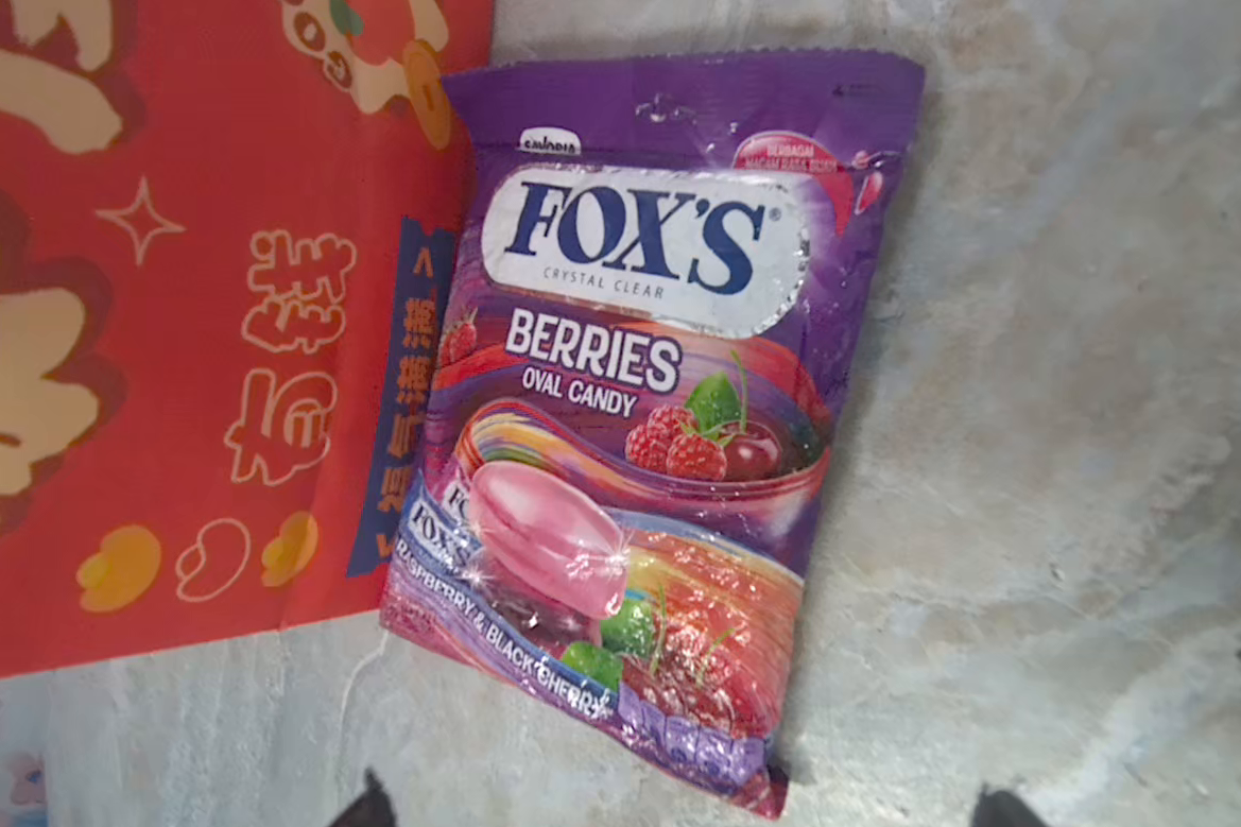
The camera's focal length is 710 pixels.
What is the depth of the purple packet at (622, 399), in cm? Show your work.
True size ≈ 15.9 cm
Edge pixels: (562, 709), (689, 57)
Apparent size = √((689 - 562)² + (709 - 57)²) = 664 px
Distance from the camera = focal length × true size / apparent size = 710 × 15.9 / 664 = 17.0 cm
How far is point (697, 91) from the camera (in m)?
0.170
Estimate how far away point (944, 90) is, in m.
0.155
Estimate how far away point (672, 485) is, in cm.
16.5
